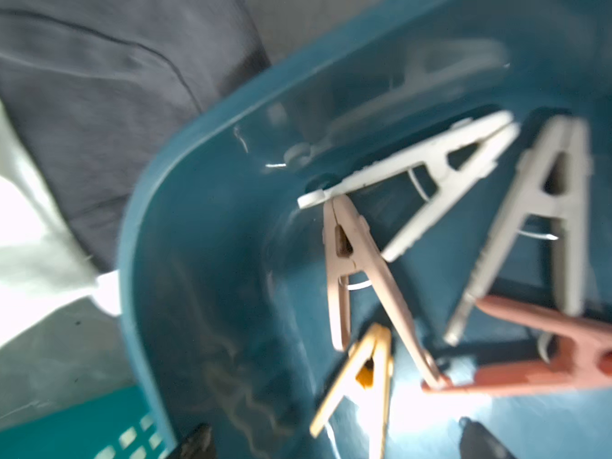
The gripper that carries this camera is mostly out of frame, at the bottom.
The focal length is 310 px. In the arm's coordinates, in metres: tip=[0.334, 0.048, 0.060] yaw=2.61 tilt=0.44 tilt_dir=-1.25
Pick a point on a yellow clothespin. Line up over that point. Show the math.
Yellow clothespin: pixel (361, 382)
Where the gripper would land: (361, 380)
Error right in the image: about 0.000 m
Error up in the image: about 0.000 m
Image right, in the arm's axes = (cos(yaw), sin(yaw)) = (cos(2.61), sin(2.61)) = (-0.862, 0.507)
Image up, in the arm's axes = (-sin(yaw), cos(yaw)) = (-0.507, -0.862)
Move = error right * image right + error up * image up = 0.000 * (-0.862, 0.507) + 0.000 * (-0.507, -0.862) = (0.000, 0.000) m
Target = tip + move = (0.334, 0.048) + (0.000, 0.000) = (0.334, 0.048) m
Distance to move = sqrt(0.000^2 + 0.000^2) = 0.000 m
Lined up before moving (within 0.02 m)? 0.000 < 0.02, so yes
